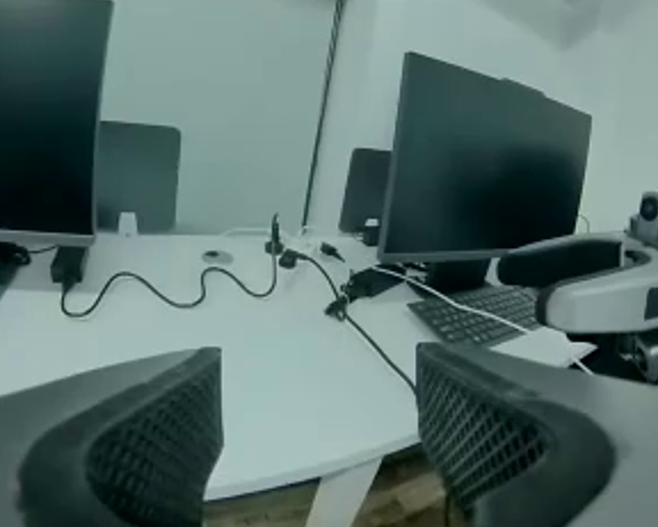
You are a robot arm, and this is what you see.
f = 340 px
<question>Point (x=574, y=147) from point (x=364, y=44), distance (mm)?</question>
<answer>595 mm</answer>
<question>Next: point (x=364, y=44) or point (x=302, y=80), which is closer to the camera?</question>
<answer>point (x=364, y=44)</answer>
<question>Which one's nearer, point (x=574, y=147) or point (x=336, y=240)?</question>
<answer>point (x=574, y=147)</answer>
<question>camera to point (x=5, y=94) distance pls
I need it in mm.</question>
<answer>287 mm</answer>
<question>what is the distance from camera to point (x=238, y=30) minus the distance to point (x=314, y=443)
I need it in mm.</question>
<answer>437 mm</answer>
<question>distance from point (x=238, y=30) to point (x=336, y=240) (mm)?</question>
<answer>660 mm</answer>
